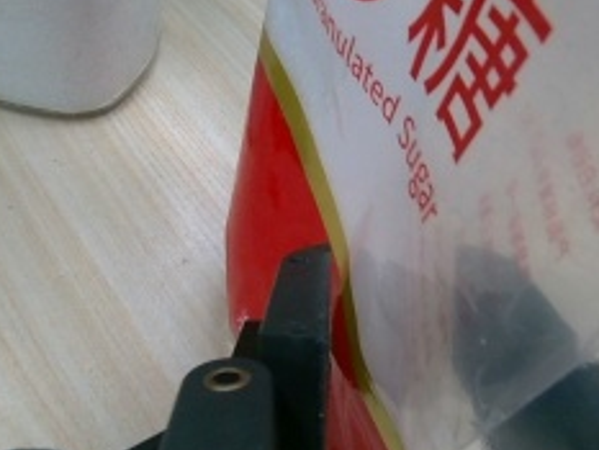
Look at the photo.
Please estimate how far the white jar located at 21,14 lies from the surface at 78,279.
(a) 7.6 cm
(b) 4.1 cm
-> a
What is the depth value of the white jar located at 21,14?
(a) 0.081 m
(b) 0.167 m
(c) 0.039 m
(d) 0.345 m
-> b
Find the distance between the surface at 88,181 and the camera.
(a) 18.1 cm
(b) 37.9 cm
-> a
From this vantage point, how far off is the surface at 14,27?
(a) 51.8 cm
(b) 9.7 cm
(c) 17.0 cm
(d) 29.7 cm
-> c
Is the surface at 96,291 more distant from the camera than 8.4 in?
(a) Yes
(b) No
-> b
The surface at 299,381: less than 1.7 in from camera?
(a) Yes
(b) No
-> b
